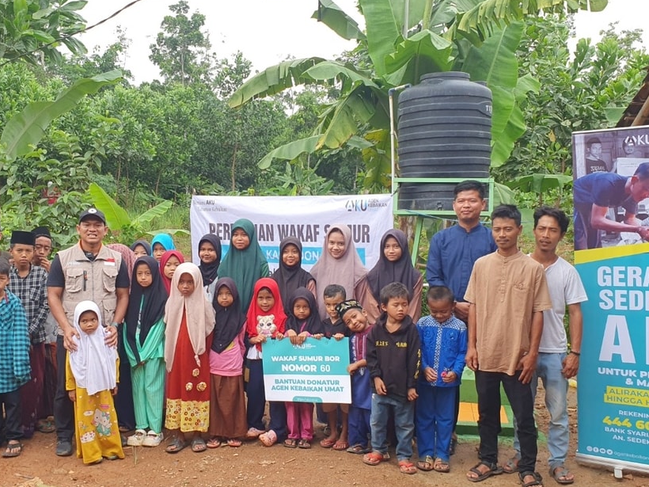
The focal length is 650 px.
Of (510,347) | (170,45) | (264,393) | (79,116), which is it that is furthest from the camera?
(170,45)

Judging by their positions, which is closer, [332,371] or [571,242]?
[332,371]

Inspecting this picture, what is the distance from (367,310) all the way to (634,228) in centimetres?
170

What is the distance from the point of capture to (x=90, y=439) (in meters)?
4.13

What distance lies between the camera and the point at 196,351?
4295 mm

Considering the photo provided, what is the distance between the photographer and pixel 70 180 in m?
8.48

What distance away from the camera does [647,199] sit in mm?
3959

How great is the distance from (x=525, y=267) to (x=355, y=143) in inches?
199

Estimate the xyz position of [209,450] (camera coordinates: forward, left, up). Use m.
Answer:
(4.39, 0.79, -1.41)

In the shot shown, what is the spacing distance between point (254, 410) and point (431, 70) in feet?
12.6

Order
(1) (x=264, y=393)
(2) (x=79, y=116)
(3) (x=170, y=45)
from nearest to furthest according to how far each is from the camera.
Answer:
(1) (x=264, y=393) < (2) (x=79, y=116) < (3) (x=170, y=45)

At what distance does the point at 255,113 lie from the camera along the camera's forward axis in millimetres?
17268

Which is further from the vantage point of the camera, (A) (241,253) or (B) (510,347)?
(A) (241,253)

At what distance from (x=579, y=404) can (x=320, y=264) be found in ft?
6.21

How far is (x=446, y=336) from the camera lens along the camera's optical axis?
13.3ft

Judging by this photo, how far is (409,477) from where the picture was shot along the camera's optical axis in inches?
156

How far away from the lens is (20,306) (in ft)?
14.3

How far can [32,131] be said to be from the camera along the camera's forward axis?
6067 mm

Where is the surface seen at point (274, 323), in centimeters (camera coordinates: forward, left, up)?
(442, 34, -54)

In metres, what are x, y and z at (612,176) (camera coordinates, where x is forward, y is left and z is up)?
(4.04, -1.73, 0.41)

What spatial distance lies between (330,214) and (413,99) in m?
1.20

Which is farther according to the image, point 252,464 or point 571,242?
point 571,242

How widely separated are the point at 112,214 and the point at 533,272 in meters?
5.00
